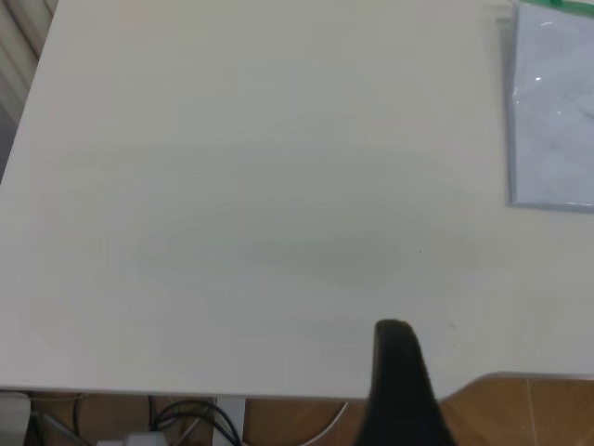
Q: For this photo, is the bag near <557, 111> or point <279, 308> closer to the camera? Answer in JSON.
A: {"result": "point <279, 308>"}
Q: Checking: how far is point <235, 366> from my camera right now in mm? Roughly is fine. Answer in JSON.
A: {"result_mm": 454}
Q: Estimate the distance from the camera to point <283, 228>. Use mm. Roughly is fine. Answer in JSON.
A: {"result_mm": 508}
Q: How far away does point <93, 173> sit from the point where this was shot in mm? Roughly is fine. Answer in JSON.
A: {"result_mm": 533}
Q: Would you say point <289, 228> sits under 380 mm away from the camera? Answer in JSON.
A: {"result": false}
Q: What's the range from the camera to point <361, 347> in mm? Roughly is fine. Answer in JSON.
A: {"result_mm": 460}
